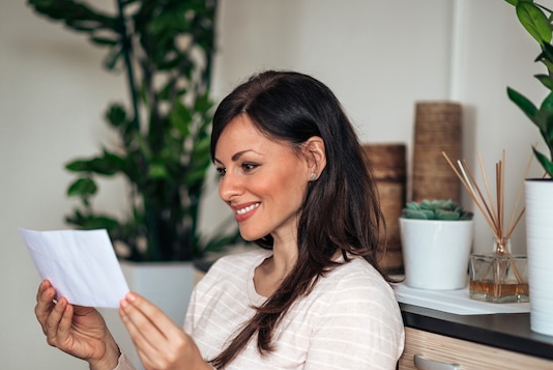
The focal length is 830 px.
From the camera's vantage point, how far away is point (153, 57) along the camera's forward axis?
3.14 m

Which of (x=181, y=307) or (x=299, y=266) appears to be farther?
(x=181, y=307)

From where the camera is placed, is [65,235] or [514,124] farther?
[514,124]

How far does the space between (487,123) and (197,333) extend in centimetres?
95

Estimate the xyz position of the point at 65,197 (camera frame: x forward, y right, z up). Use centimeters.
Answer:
(358, -91, -5)

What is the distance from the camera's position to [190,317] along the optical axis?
71.9 inches

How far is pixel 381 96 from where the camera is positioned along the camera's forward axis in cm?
259

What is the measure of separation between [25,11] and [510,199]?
2.34 m

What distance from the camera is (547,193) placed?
130 centimetres

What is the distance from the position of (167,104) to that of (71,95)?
45 cm

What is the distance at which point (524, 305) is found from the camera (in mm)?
1600

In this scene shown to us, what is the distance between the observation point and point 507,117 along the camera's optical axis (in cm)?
208

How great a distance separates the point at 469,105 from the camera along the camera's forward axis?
2.22 m

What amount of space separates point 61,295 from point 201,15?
1691 mm

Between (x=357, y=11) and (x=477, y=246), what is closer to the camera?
(x=477, y=246)

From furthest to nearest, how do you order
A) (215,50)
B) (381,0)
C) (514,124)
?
1. (215,50)
2. (381,0)
3. (514,124)

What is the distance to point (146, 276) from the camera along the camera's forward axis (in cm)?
296

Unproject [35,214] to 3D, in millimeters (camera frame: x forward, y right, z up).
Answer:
(3539, -1028, -124)

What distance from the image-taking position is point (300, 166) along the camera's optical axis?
63.6 inches

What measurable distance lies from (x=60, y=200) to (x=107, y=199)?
209 mm

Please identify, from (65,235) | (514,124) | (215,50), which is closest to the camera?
(65,235)

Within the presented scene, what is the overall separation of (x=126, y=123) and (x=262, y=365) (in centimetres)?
199

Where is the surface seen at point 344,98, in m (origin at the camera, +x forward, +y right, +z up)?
(2.78, 0.23, 0.29)
